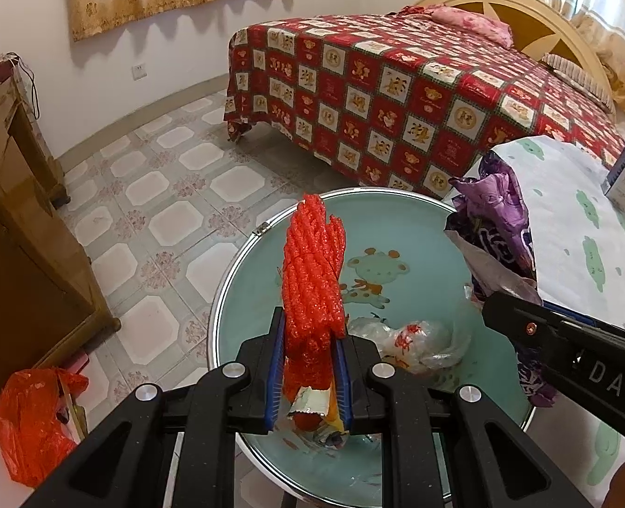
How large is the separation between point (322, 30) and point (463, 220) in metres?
0.840

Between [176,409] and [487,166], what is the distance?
6.69 inches

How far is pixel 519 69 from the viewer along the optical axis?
0.784 metres

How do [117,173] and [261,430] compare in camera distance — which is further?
[117,173]

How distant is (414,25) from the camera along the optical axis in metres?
1.025

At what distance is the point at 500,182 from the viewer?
0.107 meters

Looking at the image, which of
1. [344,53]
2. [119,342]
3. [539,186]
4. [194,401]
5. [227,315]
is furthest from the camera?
[119,342]

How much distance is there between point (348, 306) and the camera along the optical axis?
0.344 m

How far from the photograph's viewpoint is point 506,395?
0.149 m

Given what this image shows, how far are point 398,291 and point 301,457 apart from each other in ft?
0.649

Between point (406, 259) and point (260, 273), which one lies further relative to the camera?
point (406, 259)

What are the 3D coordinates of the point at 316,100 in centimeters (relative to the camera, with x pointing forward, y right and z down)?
(79.6, 1.5, -47.1)

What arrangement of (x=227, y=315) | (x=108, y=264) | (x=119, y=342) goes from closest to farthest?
1. (x=227, y=315)
2. (x=119, y=342)
3. (x=108, y=264)

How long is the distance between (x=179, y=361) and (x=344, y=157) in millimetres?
783

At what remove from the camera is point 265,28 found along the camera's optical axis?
73.3cm

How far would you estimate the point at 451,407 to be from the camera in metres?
0.065

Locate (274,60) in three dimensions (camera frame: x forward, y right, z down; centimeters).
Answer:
(79.5, -12.3, -64.5)

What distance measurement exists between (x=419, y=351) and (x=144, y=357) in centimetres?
75.6

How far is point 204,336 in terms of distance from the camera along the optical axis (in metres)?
0.744

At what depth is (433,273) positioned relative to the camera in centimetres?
25.3

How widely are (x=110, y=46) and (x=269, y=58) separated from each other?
1.039m

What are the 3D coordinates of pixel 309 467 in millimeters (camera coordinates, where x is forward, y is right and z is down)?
(153, -1, 143)

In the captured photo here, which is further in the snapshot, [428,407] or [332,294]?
[332,294]
